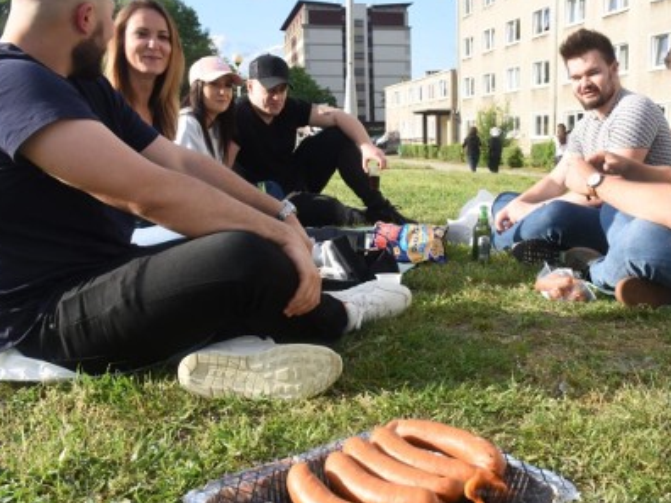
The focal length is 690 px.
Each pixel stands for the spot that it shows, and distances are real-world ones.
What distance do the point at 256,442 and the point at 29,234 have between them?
1.20 meters

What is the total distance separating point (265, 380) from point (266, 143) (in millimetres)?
4142

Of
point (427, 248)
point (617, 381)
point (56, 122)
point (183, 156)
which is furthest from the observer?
point (427, 248)

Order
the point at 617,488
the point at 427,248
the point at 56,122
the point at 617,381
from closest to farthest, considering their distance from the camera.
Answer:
the point at 617,488, the point at 56,122, the point at 617,381, the point at 427,248

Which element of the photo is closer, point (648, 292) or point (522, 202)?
point (648, 292)

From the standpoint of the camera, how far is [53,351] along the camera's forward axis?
2.88 meters

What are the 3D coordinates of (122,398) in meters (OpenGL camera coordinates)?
(-0.83, -0.58, -2.79)

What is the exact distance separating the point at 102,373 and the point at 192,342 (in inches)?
15.3

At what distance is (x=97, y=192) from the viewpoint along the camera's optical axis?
8.36 feet

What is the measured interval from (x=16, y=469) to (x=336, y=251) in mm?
2497

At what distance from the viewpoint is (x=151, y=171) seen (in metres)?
2.58

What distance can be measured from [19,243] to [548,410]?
2123 mm

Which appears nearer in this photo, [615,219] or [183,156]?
[183,156]

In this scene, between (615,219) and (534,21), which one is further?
(534,21)

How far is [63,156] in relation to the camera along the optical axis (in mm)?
2467

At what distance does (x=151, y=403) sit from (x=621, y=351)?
221 cm

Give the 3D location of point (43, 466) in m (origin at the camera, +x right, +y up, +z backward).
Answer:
(-0.93, -0.69, -2.28)

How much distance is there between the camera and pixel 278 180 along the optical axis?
22.1 feet

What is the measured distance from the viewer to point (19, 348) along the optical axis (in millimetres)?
2917

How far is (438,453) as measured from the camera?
168cm

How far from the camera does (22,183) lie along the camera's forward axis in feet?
8.79

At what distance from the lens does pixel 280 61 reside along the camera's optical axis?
20.4ft

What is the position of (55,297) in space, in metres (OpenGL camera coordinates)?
(-1.08, -0.18, -2.81)
